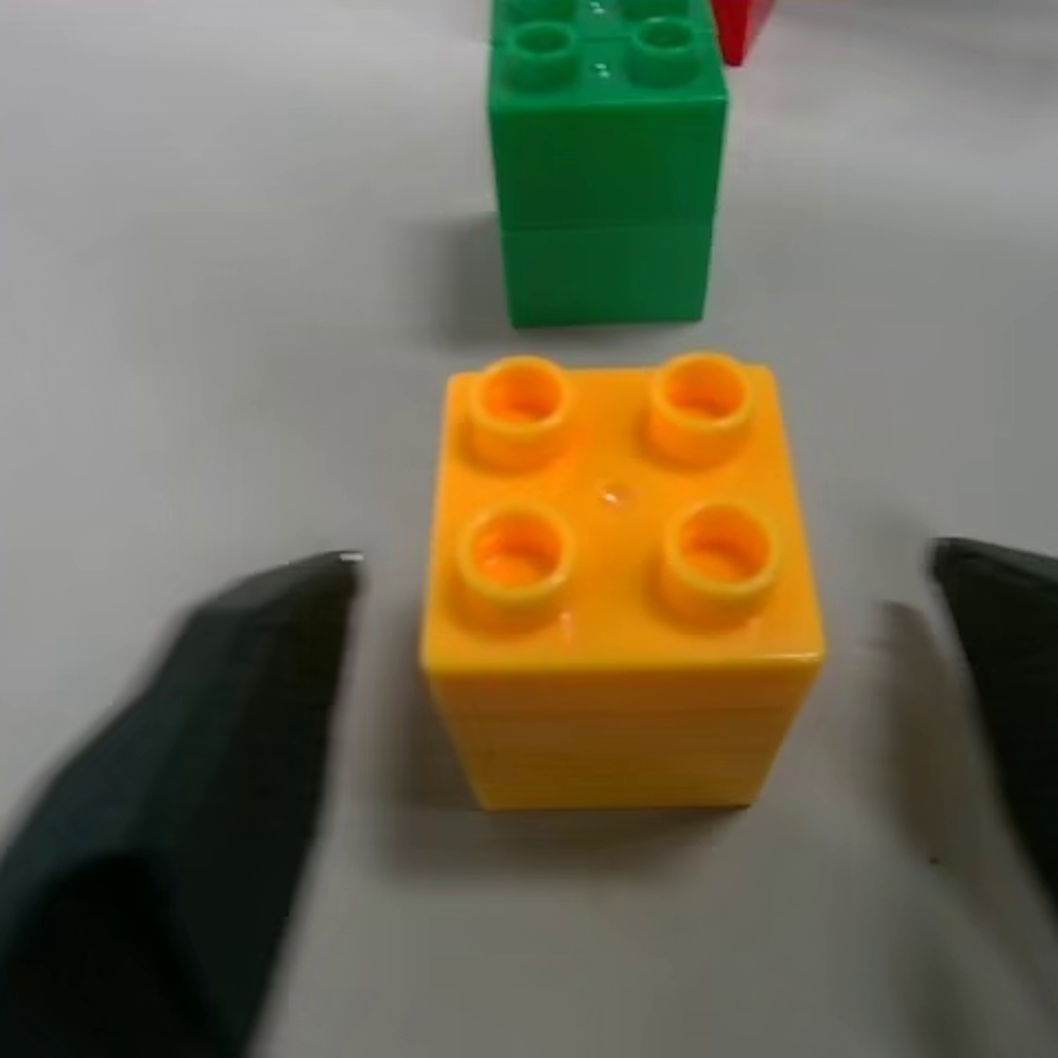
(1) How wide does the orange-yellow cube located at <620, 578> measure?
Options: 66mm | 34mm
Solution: 34mm
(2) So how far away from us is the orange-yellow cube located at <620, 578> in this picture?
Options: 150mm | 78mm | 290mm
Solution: 78mm
